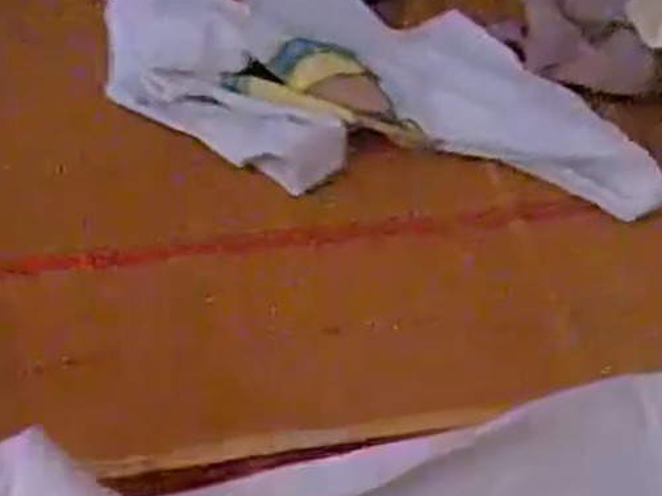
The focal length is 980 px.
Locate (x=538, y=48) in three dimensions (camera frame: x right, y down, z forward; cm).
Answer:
(15.3, -14.7, 73.8)

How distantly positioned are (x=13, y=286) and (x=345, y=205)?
216 mm

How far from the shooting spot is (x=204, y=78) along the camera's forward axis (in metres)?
0.660

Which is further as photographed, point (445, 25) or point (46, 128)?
point (445, 25)

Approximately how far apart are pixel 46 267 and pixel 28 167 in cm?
7.6

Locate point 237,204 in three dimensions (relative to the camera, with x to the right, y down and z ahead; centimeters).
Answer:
(-6.2, -2.8, 63.9)

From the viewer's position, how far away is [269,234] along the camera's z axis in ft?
2.085

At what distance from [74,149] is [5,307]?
0.127 meters

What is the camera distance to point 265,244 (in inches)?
24.96

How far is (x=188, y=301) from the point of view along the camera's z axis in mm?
613

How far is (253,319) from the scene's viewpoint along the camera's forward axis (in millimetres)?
619

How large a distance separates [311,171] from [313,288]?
7.7cm

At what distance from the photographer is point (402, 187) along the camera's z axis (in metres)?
0.648

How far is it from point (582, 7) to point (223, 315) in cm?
35.4

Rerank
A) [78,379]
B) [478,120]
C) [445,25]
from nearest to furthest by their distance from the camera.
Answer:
[78,379] < [478,120] < [445,25]

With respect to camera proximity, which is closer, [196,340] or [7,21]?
[196,340]

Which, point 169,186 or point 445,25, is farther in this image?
point 445,25

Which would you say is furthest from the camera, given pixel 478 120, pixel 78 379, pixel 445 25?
pixel 445 25

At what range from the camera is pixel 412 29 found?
77.3cm

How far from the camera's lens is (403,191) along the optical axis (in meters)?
0.648

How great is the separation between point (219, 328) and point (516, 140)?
0.249 metres

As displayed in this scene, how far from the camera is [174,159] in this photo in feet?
2.150

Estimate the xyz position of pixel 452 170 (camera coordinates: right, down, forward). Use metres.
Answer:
(0.080, -0.051, 0.656)
